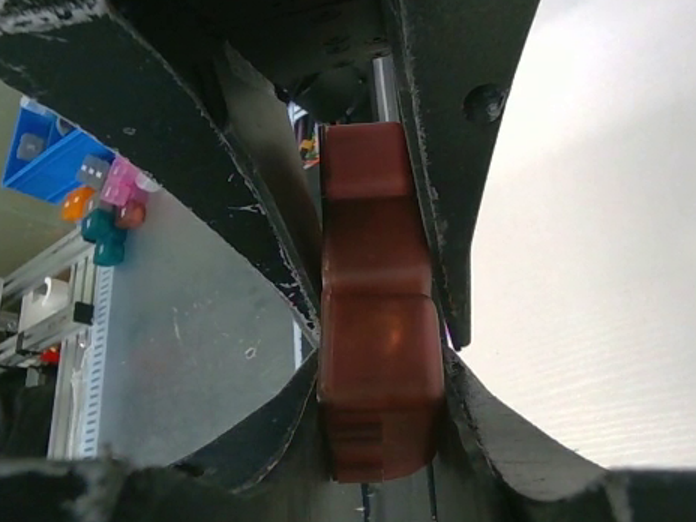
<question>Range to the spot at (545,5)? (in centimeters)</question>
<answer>roughly 48.2 cm</answer>
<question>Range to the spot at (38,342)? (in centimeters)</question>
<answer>roughly 87.6 cm</answer>
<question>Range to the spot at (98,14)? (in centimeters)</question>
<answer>roughly 7.5 cm</answer>
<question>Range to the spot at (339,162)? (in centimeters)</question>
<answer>roughly 14.8 cm</answer>
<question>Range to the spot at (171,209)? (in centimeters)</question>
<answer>roughly 77.2 cm</answer>
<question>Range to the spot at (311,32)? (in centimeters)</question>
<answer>roughly 12.7 cm</answer>
